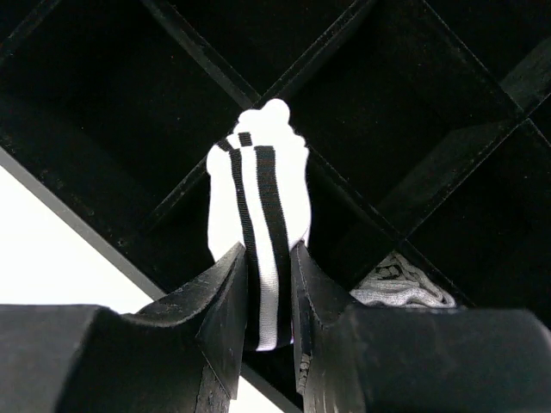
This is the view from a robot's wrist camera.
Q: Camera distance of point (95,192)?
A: approx. 5.6 inches
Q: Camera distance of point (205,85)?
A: approx. 7.5 inches
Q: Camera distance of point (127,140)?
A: approx. 7.5 inches
